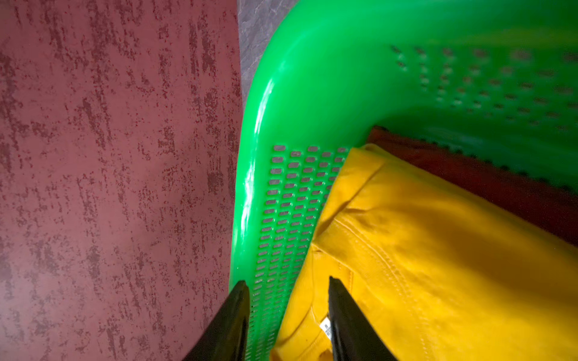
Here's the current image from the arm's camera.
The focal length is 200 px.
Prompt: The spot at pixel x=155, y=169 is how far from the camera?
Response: 33.8 centimeters

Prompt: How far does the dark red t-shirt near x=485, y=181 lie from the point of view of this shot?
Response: 9.6 centimeters

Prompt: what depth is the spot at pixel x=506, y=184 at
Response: 9.2 centimeters

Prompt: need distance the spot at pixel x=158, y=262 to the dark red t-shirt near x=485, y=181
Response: 44.0 centimeters

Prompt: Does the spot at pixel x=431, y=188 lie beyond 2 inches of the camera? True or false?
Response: true

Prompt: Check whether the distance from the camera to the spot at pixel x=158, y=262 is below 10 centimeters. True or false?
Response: false

